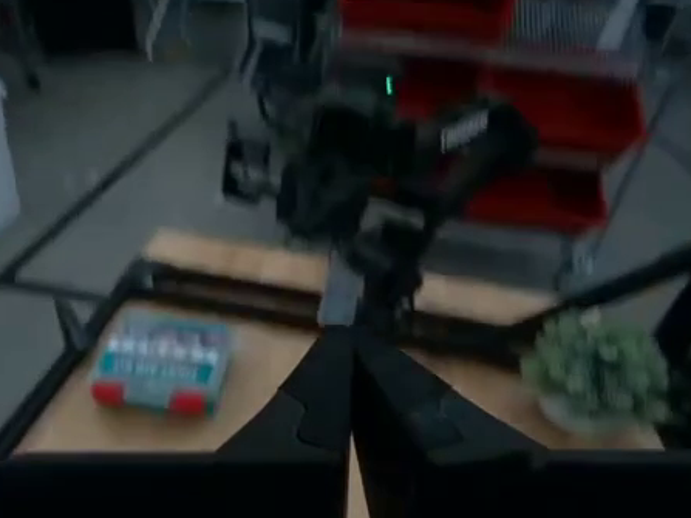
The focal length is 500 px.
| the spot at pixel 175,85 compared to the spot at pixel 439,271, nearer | The spot at pixel 439,271 |
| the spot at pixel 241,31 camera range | 4.97 m |
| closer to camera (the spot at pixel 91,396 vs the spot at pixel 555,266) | The spot at pixel 91,396 |
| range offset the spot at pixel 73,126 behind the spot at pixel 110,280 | 1.23 m |
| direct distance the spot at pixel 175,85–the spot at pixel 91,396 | 4.09 m |
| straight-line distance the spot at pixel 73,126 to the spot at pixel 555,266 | 3.04 m |
